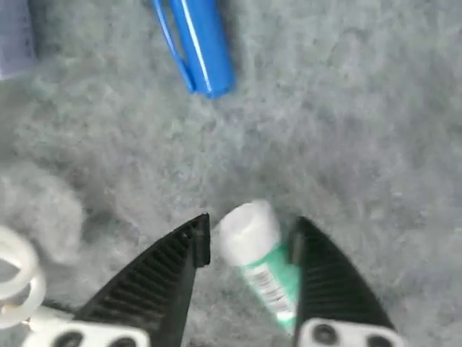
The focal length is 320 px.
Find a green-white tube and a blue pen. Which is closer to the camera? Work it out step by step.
Green-white tube: pixel (254, 256), depth ≈ 11.2 cm
Blue pen: pixel (201, 47), depth ≈ 8.9 cm
Comparison: 8.9 < 11.2
Closer: blue pen
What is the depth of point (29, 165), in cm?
11.8
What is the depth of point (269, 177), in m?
0.119
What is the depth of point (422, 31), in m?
0.099
